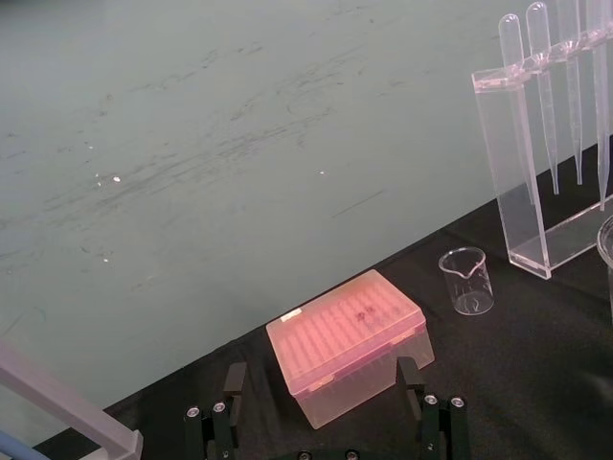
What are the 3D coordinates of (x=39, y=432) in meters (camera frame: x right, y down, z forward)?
(-0.474, 0.356, 0.662)

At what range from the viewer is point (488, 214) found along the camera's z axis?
0.464 m

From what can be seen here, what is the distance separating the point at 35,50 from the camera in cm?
49.7

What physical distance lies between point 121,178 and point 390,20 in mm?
497

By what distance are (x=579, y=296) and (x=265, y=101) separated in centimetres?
48.8

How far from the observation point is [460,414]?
13.5 centimetres

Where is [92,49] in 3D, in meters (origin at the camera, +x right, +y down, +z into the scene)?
(-0.297, -0.247, 0.514)

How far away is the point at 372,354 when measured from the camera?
28.7cm

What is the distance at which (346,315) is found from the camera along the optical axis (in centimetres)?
32.5

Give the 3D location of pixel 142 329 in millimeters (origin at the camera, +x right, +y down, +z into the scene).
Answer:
(-291, 172, 656)

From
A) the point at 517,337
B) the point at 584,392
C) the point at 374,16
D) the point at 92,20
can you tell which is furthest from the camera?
the point at 374,16

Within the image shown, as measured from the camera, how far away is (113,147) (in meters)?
0.556

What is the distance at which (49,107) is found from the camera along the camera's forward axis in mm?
519

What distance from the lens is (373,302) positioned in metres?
0.323

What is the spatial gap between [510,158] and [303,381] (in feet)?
0.787

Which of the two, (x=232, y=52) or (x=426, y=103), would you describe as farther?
(x=426, y=103)

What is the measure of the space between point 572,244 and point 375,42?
0.453 metres

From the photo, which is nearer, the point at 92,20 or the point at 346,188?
the point at 92,20

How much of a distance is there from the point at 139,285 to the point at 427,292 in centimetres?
47.0

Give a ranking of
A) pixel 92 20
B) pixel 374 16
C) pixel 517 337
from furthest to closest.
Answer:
pixel 374 16 → pixel 92 20 → pixel 517 337

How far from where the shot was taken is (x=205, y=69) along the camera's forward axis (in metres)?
0.562

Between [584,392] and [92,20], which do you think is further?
[92,20]

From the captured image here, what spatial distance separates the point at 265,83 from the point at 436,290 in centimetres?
40.7
